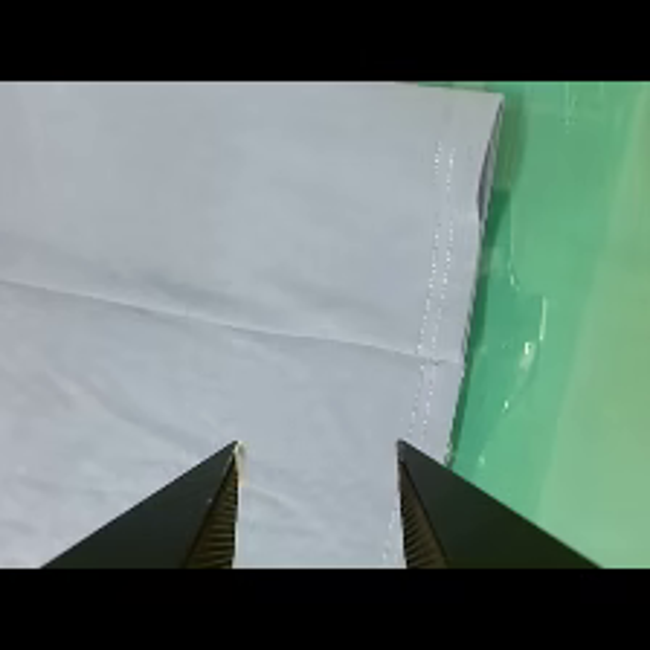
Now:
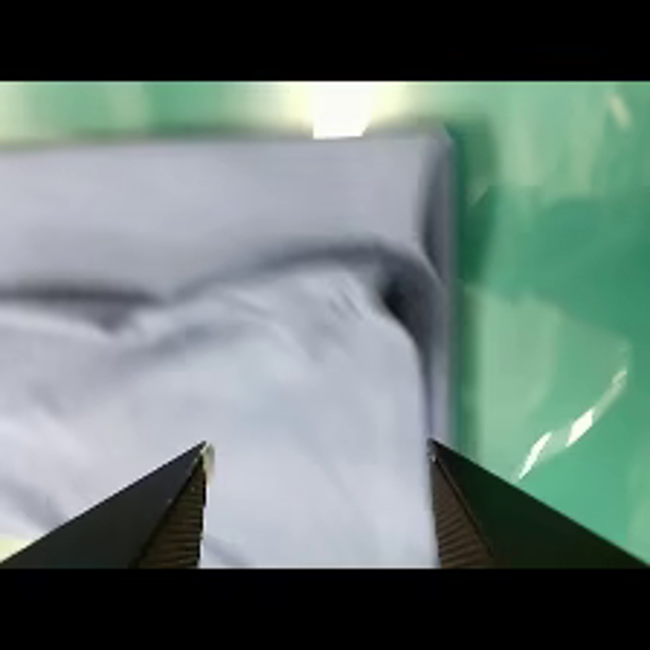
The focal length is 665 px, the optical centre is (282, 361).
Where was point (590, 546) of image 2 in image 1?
on the gripper
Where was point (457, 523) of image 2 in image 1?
on the gripper
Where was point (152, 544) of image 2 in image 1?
on the gripper
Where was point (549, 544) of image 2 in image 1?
on the gripper
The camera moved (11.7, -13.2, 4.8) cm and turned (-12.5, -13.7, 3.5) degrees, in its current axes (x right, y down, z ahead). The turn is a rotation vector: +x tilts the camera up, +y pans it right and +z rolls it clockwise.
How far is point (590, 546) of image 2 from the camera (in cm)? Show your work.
In image 1: it moves with the camera, so can't triangulate
Estimated depth ≈ 10.7 cm
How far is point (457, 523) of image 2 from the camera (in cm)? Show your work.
In image 1: it moves with the camera, so can't triangulate
Estimated depth ≈ 13.9 cm
